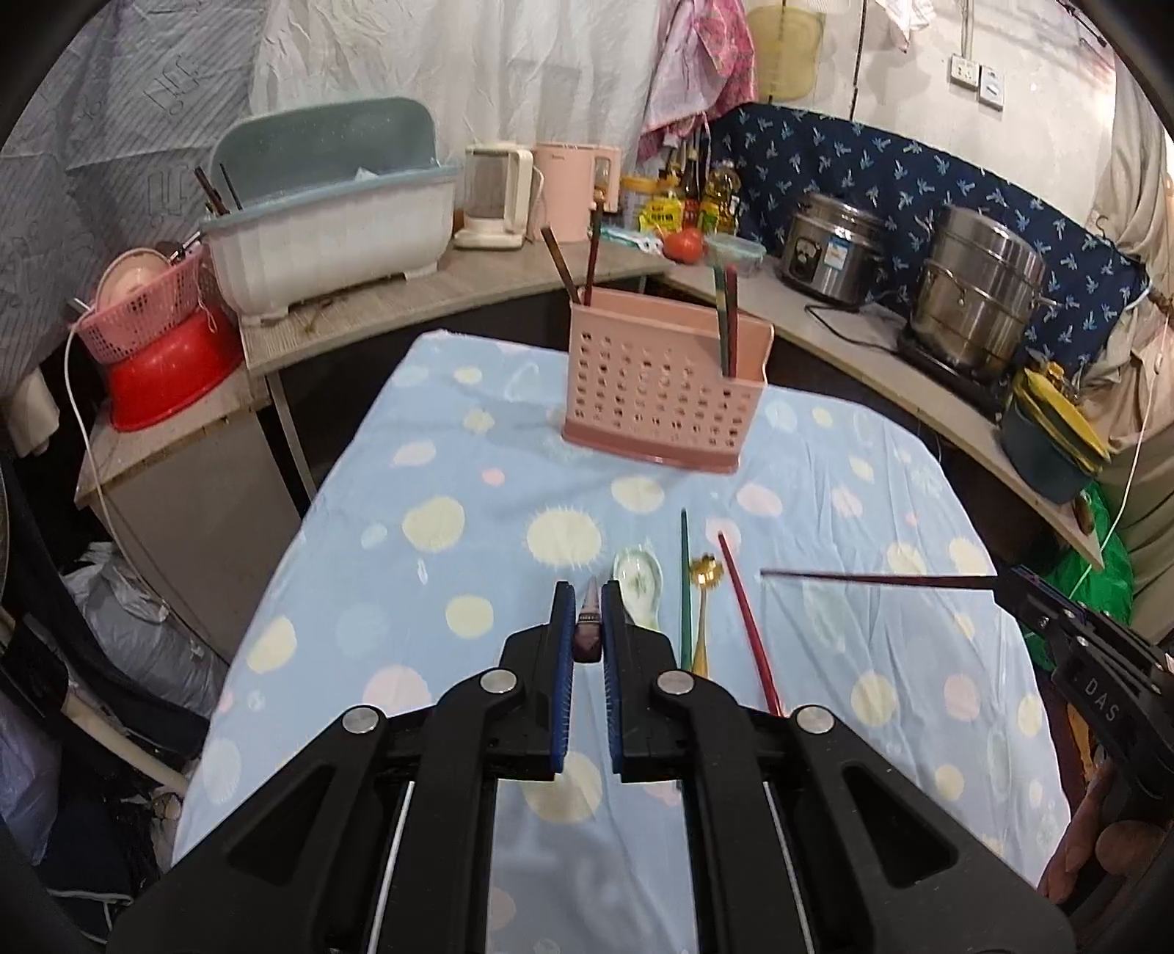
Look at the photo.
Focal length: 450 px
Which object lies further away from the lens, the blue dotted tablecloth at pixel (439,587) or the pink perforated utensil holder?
The pink perforated utensil holder
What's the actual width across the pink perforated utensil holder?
182 mm
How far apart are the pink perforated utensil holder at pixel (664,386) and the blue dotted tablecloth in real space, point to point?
258 mm
